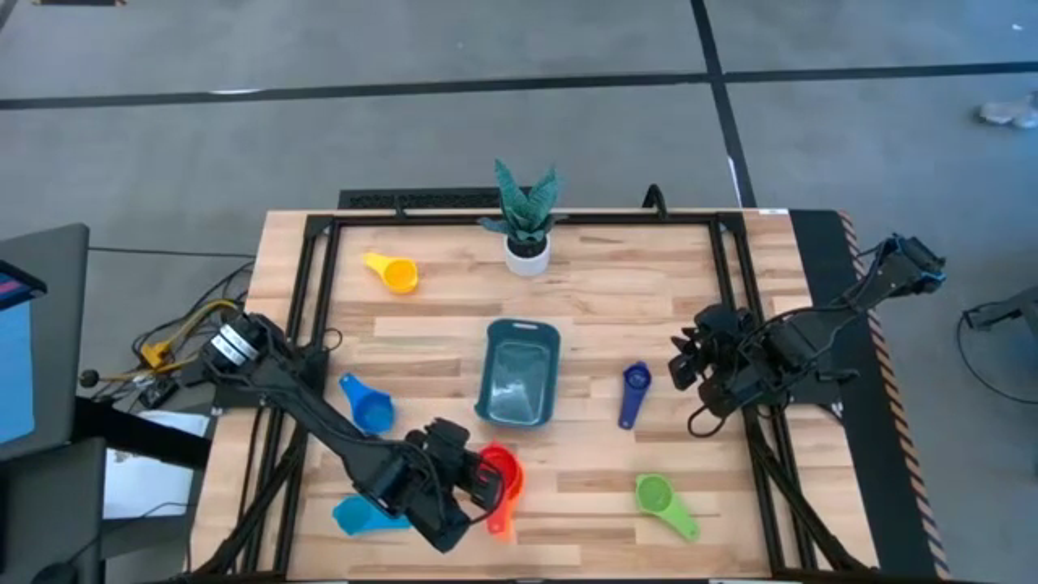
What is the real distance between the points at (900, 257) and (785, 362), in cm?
21.7
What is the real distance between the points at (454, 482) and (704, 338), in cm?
43.8
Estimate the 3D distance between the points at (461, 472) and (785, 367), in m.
0.493
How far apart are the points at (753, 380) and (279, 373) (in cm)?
62.3
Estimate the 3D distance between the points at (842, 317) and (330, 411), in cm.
68.5
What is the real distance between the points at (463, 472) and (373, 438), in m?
0.201
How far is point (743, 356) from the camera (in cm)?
73.5
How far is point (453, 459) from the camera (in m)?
0.774
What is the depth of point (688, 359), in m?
0.820
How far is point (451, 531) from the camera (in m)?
0.679
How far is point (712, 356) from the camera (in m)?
0.824
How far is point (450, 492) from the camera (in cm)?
79.3
